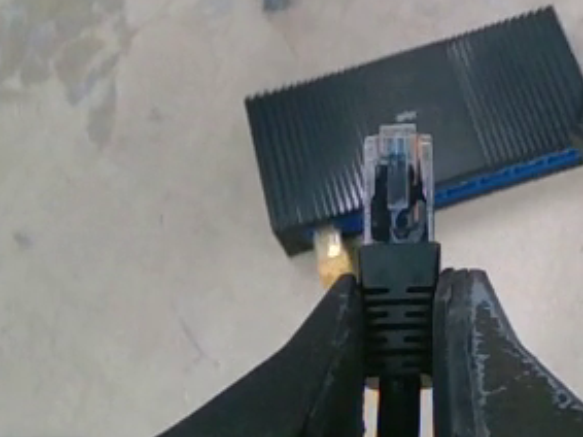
Prompt: What is the distance between the camera and the point at 194,17?
1) 1.17 meters 2) 0.72 meters 3) 0.27 meters 4) 0.44 meters
Response: 4

Prompt: Estimate the camera's range to the point at 495,73.
1) 0.19 meters 2) 0.36 meters
Response: 2

Prompt: Let me check the distance from the point at 495,93 to the point at 194,17.
1) 0.36 meters 2) 0.79 meters 3) 0.16 meters 4) 0.07 meters
Response: 3

Prompt: Estimate the camera's range to the point at 38,339.
1) 0.70 meters 2) 0.40 meters 3) 0.23 meters
Response: 2

Prompt: How far off is the point at 487,13 from whoever took this picture?
1) 1.49 meters 2) 0.40 meters 3) 2.87 meters 4) 0.78 meters
Response: 2

Prompt: 0.62 meters: is the point at 495,93 farther than that from the camera?
1) Yes 2) No
Response: 2

